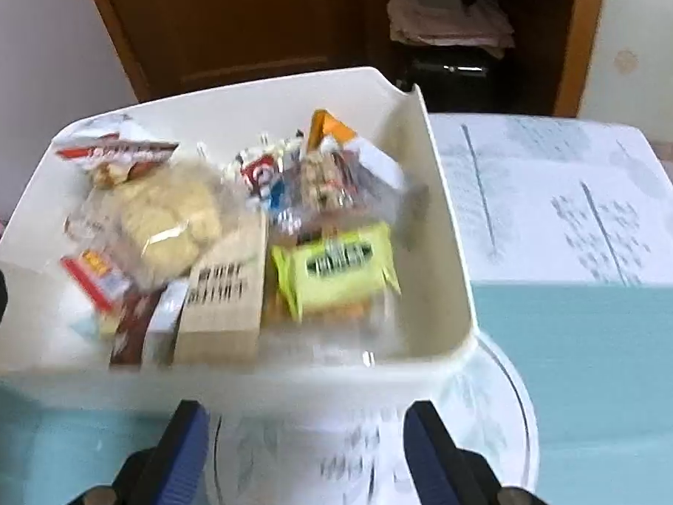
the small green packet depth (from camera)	24 cm
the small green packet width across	4 cm
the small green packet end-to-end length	6 cm
